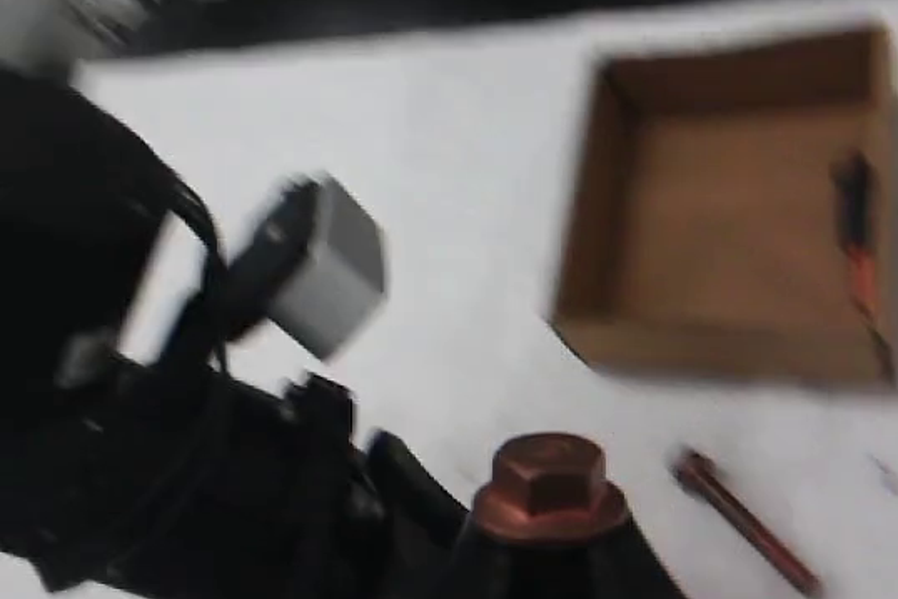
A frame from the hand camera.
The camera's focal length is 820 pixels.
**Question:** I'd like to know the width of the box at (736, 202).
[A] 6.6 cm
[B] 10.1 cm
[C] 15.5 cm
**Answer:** C

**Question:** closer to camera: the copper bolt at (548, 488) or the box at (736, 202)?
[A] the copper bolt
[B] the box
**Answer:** A

